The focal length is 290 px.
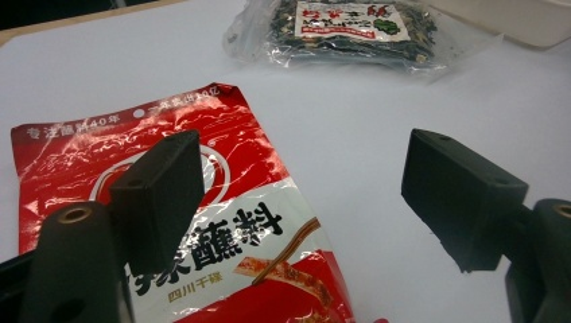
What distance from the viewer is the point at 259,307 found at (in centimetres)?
13.3

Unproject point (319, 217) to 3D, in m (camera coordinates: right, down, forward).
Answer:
(0.022, 0.035, 0.184)

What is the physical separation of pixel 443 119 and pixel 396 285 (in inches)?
6.43

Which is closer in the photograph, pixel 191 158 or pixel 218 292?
pixel 191 158

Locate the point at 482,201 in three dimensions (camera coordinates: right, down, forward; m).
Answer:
(0.050, 0.010, 0.074)

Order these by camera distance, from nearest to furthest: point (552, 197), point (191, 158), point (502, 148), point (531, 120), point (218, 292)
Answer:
point (191, 158) → point (218, 292) → point (552, 197) → point (502, 148) → point (531, 120)

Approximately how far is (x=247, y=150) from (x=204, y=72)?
0.12 m

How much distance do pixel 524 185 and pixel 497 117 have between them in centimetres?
23.4

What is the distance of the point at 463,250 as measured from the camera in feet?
0.26

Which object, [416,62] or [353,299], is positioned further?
[416,62]

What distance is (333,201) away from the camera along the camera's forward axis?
0.19m

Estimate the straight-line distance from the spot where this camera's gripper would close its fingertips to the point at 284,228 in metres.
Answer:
0.08

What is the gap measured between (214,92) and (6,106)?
0.18 metres

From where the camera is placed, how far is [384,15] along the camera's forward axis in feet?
1.10

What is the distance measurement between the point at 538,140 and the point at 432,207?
8.77 inches

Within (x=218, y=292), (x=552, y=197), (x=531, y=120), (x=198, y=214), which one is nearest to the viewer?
(x=218, y=292)

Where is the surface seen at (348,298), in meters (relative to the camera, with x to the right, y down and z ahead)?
(0.032, 0.069, 0.148)

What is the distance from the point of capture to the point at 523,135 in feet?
0.80

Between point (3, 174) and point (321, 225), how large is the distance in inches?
8.43

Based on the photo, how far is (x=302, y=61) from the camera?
0.29 m

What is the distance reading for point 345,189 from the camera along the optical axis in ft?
0.66

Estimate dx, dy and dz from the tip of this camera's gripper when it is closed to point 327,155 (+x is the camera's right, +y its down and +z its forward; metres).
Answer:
(0.027, 0.000, 0.113)

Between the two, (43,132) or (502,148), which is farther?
(502,148)

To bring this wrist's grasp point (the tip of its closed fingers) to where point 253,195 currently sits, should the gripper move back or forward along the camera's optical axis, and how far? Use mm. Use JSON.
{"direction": "forward", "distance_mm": 79}

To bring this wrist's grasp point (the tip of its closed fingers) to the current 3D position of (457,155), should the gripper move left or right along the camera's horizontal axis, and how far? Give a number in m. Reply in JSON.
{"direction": "right", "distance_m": 0.046}

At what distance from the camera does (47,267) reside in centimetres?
5.5

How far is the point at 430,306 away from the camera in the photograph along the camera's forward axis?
15.2 cm
